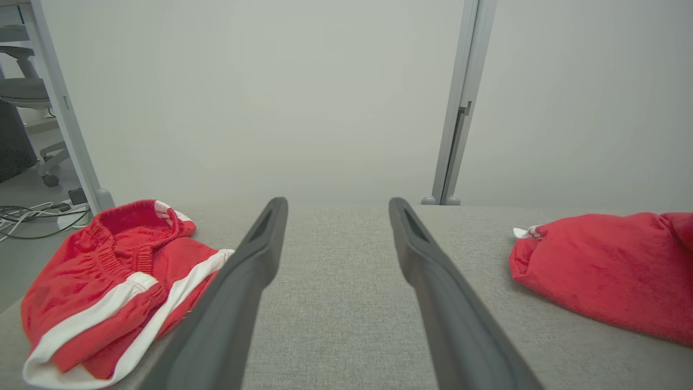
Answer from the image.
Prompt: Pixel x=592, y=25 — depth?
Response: 55.3 cm.

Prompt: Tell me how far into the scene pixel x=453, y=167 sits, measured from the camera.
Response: 71.5 cm.

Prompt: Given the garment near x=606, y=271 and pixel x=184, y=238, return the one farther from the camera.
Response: Pixel x=184, y=238.

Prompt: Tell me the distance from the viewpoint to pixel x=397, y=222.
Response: 9.5 cm.

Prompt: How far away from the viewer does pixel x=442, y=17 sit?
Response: 56.2 cm.

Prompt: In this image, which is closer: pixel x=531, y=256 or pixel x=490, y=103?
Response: Pixel x=531, y=256.

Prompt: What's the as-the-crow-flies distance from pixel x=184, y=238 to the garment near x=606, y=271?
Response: 43.0 cm.

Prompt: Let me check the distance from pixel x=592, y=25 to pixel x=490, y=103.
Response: 26.5 cm.

